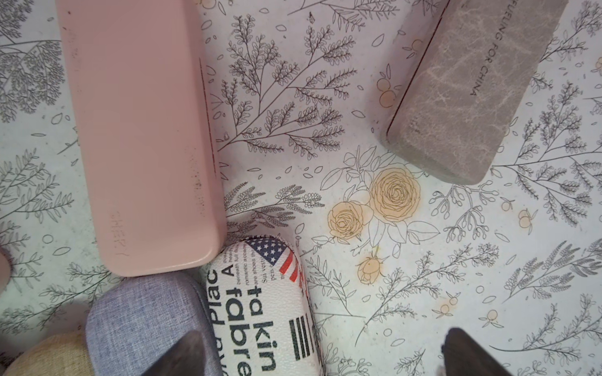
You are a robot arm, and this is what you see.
[request] Is it more than 30 centimeters from the camera to pixel column 128, row 179?
A) No
B) Yes
[reply] A
[request] Which of pixel column 260, row 360 and pixel column 45, row 291 is the camera farther from?
A) pixel column 45, row 291
B) pixel column 260, row 360
[reply] A
[request] camera to pixel column 423, row 308 distance pls
A) 39.1 centimeters
B) 19.5 centimeters
[reply] B
[request] Does the gap between the lens and pixel column 423, row 235 exceed 8 centimeters?
A) Yes
B) No
[reply] A
[request] Is it more than 10 centimeters from the camera to pixel column 468, row 253?
A) No
B) Yes
[reply] B
